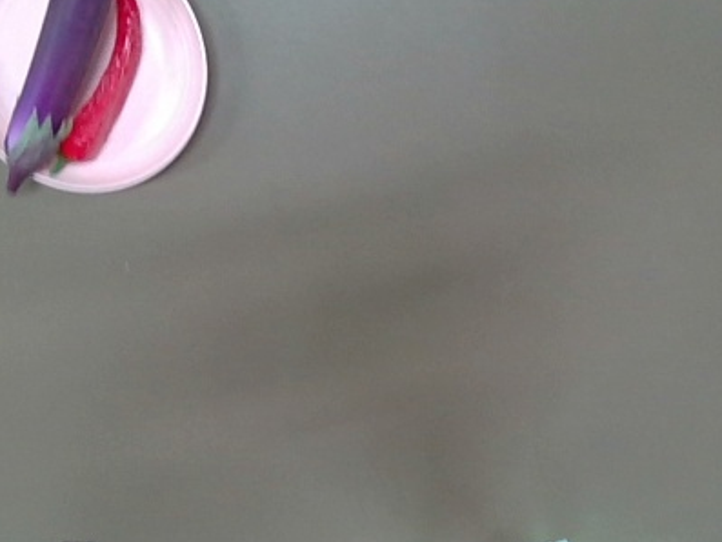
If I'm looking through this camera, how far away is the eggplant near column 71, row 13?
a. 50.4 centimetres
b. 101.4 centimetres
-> a
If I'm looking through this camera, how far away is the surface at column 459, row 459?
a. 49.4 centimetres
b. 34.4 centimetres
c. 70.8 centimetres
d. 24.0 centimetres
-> c
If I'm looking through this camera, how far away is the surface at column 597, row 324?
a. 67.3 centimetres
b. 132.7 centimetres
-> a
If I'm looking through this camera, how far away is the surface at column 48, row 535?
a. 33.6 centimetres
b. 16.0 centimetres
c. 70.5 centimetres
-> c
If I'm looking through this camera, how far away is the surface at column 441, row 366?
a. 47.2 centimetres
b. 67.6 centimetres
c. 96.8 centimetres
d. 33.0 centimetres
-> b
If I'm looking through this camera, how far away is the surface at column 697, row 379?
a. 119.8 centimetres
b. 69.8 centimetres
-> b
